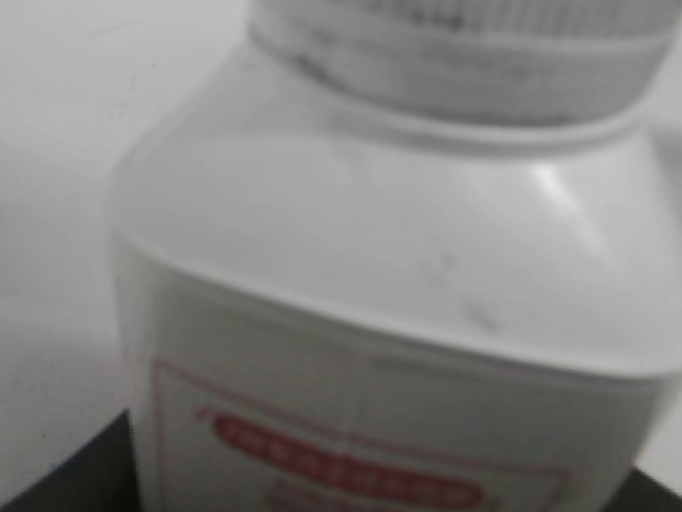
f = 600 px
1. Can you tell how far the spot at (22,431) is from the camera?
15.4 cm
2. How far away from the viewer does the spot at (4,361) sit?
16.6 cm
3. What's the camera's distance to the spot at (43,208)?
20.8 cm
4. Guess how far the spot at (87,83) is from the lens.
26.6 cm
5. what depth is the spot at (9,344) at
17.0 cm
